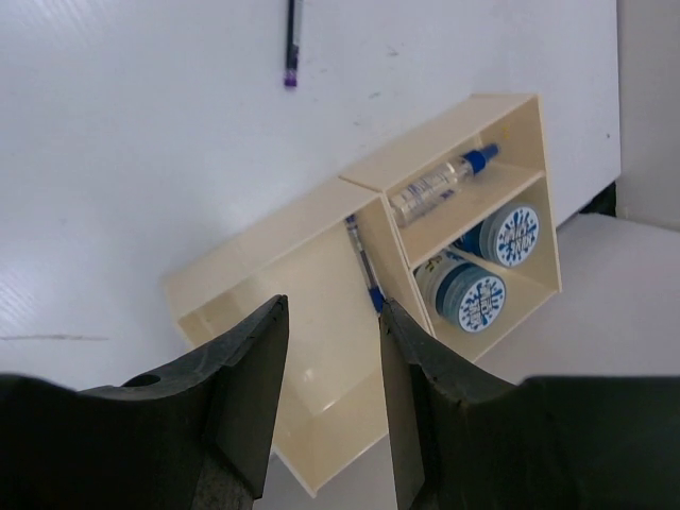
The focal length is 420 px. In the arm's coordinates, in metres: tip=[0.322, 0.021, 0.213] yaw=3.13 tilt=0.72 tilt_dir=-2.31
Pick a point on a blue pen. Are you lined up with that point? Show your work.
Blue pen: at (369, 276)
Where the gripper would land if lowered straight down: (208, 195)
Error right in the picture ≈ 0.139 m
Error up in the picture ≈ -0.094 m
Picture right, in the arm's axes = (cos(yaw), sin(yaw)) = (cos(3.13), sin(3.13)) = (-1.000, 0.012)
Picture up, in the arm's axes = (-sin(yaw), cos(yaw)) = (-0.012, -1.000)
Move = error right × picture right + error up × picture up = 0.139 × (-1.000, 0.012) + (-0.094) × (-0.012, -1.000) = (-0.138, 0.096) m
New position = tip + move = (0.322, 0.021) + (-0.138, 0.096) = (0.184, 0.117) m
Length of the move = √((-0.138)² + 0.096²) = 0.168 m
Lined up (within 0.02 m)? 0.168 ≥ 0.02, so no
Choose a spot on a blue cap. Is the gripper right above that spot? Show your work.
Blue cap: at (475, 160)
Where the gripper would land if lowered straight down: (208, 195)
Error right in the picture ≈ 0.244 m
Error up in the picture ≈ 0.011 m
Picture right, in the arm's axes = (cos(yaw), sin(yaw)) = (cos(3.13), sin(3.13)) = (-1.000, 0.012)
Picture up, in the arm's axes = (-sin(yaw), cos(yaw)) = (-0.012, -1.000)
Move = error right × picture right + error up × picture up = 0.244 × (-1.000, 0.012) + 0.011 × (-0.012, -1.000) = (-0.244, -0.008) m
New position = tip + move = (0.322, 0.021) + (-0.244, -0.008) = (0.078, 0.013) m
Length of the move = √((-0.244)² + (-0.008)²) = 0.244 m
Lined up (within 0.02 m)? 0.244 ≥ 0.02, so no
